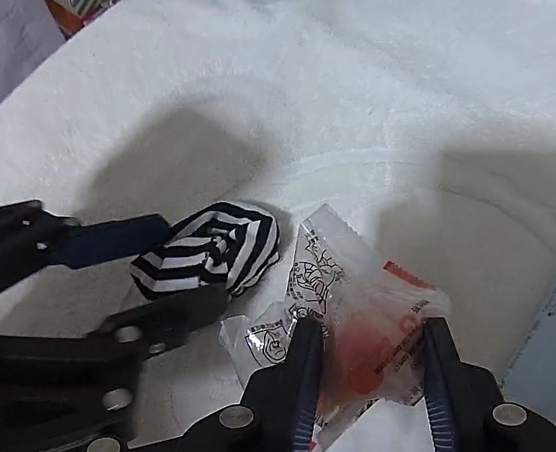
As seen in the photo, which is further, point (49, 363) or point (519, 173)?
point (519, 173)

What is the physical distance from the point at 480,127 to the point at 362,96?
0.238ft

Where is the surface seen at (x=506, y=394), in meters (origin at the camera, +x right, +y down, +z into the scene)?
(0.079, 0.062, 0.135)

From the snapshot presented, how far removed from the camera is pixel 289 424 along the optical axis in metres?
0.079

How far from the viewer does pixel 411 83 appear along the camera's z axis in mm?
252

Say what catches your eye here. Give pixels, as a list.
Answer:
- clear packet [369,313]

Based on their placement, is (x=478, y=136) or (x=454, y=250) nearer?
(x=454, y=250)

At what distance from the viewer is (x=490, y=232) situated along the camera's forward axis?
199 mm

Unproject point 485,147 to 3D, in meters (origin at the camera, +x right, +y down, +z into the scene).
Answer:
(0.112, -0.044, 0.221)

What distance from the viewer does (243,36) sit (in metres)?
0.304

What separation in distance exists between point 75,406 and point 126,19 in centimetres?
34.7

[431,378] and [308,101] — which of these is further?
[308,101]

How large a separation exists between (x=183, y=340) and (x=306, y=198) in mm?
101

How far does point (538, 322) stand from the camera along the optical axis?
0.150 meters

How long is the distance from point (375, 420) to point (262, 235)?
0.094 metres

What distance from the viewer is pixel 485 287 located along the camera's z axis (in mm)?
187

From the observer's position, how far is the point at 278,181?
0.237m

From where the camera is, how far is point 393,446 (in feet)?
0.540
